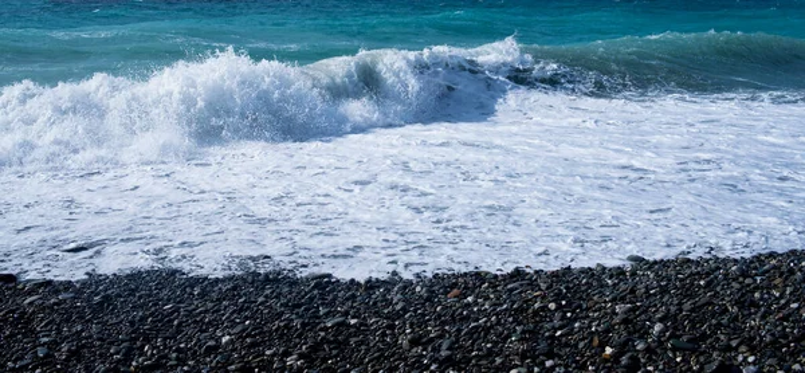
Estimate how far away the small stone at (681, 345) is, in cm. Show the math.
Edges: (669, 343), (697, 346)
Real size ≈ 14.4 cm
Size in pixels = √((697 − 669)² + (346 − 343)²) = 28 px
Focal length ≈ 820 px
Distance from the camera = focal length × real size ÷ size in pixels = 820 × 14.4 ÷ 28 = 421.7 cm
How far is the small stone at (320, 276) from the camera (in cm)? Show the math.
Edges: (305, 277), (332, 275)
Real size ≈ 17.5 cm
Size in pixels = √((332 − 305)² + (277 − 275)²) = 27 px
Distance from the camera = focal length × real size ÷ size in pixels = 820 × 17.5 ÷ 27 = 531.5 cm
